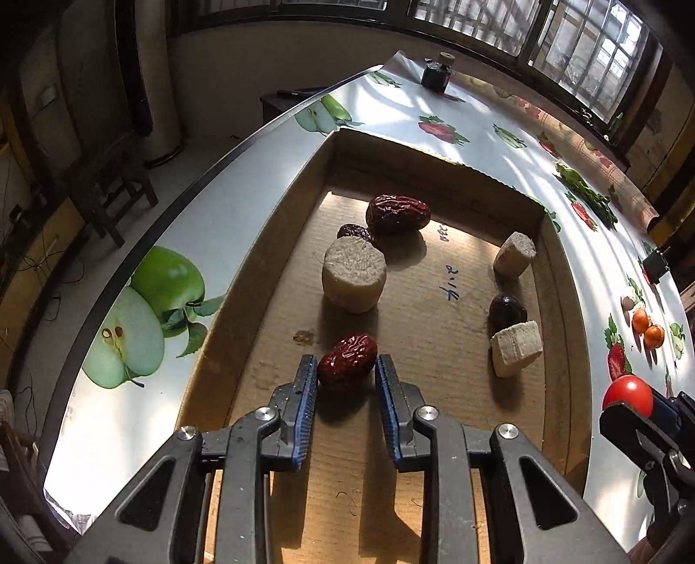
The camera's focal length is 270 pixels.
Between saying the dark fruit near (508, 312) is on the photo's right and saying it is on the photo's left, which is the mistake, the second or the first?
the second
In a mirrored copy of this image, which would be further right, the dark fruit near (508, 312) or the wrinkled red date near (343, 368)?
the wrinkled red date
